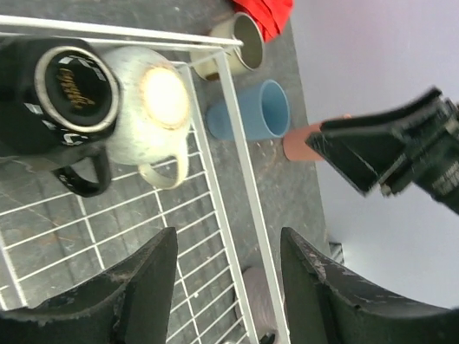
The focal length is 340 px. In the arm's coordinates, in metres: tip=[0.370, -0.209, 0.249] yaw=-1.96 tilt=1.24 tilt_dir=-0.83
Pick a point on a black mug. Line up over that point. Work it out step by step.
Black mug: at (37, 102)
Going straight down, the gripper lands at: (20, 235)
Error right in the image ≈ -0.053 m (measured in the arm's xy plane; from this camera angle, the point appears right of the landing spot)
Error up in the image ≈ 0.063 m
Image right, in the arm's axes = (cos(yaw), sin(yaw)) = (cos(-1.96), sin(-1.96)) = (-0.379, -0.925)
Image up, in the arm's axes = (-sin(yaw), cos(yaw)) = (0.925, -0.379)
Move = error right × image right + error up × image up = -0.053 × (-0.379, -0.925) + 0.063 × (0.925, -0.379) = (0.078, 0.025) m
Target = tip + move = (0.370, -0.209) + (0.078, 0.025) = (0.448, -0.184) m
Length of the move = √(0.078² + 0.025²) = 0.082 m
Already lined up (within 0.02 m)? 0.082 ≥ 0.02, so no
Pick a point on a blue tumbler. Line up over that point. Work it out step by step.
Blue tumbler: at (257, 115)
Going straight down, the gripper lands at: (20, 235)
Error right in the image ≈ 0.233 m
Error up in the image ≈ 0.152 m
Image right, in the arm's axes = (cos(yaw), sin(yaw)) = (cos(-1.96), sin(-1.96)) = (-0.379, -0.925)
Image up, in the arm's axes = (-sin(yaw), cos(yaw)) = (0.925, -0.379)
Move = error right × image right + error up × image up = 0.233 × (-0.379, -0.925) + 0.152 × (0.925, -0.379) = (0.052, -0.273) m
Target = tip + move = (0.370, -0.209) + (0.052, -0.273) = (0.422, -0.482) m
Length of the move = √(0.052² + (-0.273)²) = 0.278 m
Already lined up (within 0.02 m)? 0.278 ≥ 0.02, so no
